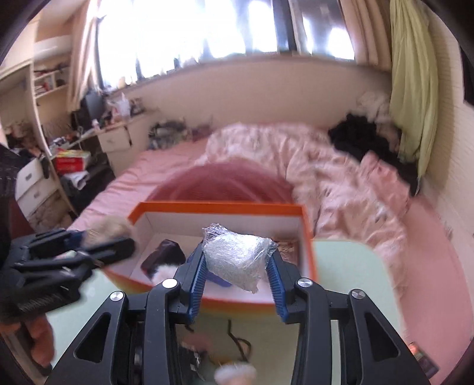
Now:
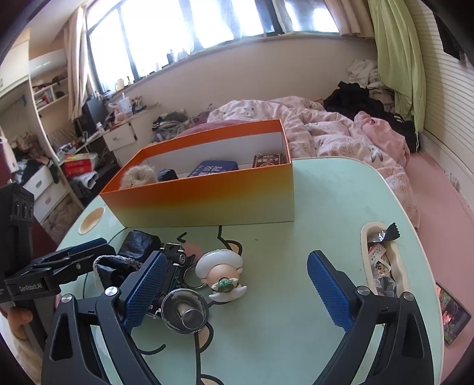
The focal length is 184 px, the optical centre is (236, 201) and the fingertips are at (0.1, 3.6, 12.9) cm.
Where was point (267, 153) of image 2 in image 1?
[281, 236]
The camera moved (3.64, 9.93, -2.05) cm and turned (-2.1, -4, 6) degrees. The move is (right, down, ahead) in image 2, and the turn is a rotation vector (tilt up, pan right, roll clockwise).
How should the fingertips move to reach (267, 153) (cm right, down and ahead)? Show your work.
Match in image 1: (281, 236)
Lens distortion: small
With the camera's turn undone = (281, 236) rotated by (2.1, 4, -6) degrees = (298, 224)
Shift in y = 224 − 153 = 71 px
Pixels from centre = 224 − 201 = 23 px
Depth = (focal length × move down − pixels from centre × move ahead) / shift = (184 × 9.93 − 23 × (-2.05)) / 71 = (1827.12 − (-47.15)) / 71 = 1874.27 / 71 = 26.4 cm
Right of the camera ≈ 4.5 cm
Down from the camera ≈ -7.2 cm
From the fingertips = (right, down, depth) − fingertips = (4.5, -7.2, 26.4) − (0.1, 3.6, 12.9) = (4.4, -10.8, 13.5) cm
Between the fingers? no
